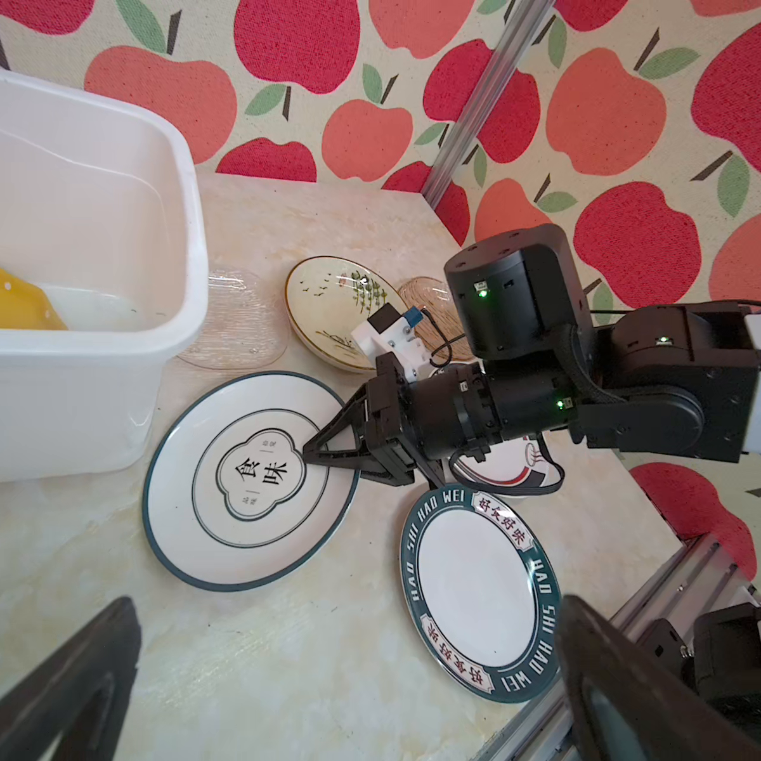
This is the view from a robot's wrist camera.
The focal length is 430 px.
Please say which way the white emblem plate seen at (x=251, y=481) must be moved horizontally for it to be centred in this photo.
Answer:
Right
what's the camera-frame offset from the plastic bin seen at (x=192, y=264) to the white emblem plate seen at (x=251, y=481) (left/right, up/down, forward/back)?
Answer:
Right: 1.0cm; down: 15.3cm; forward: 11.7cm
